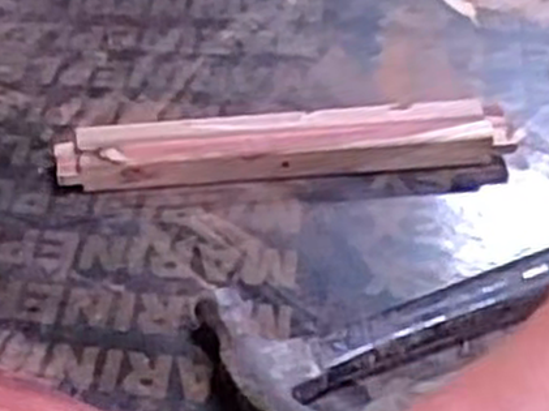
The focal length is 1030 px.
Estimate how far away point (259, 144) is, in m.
0.70
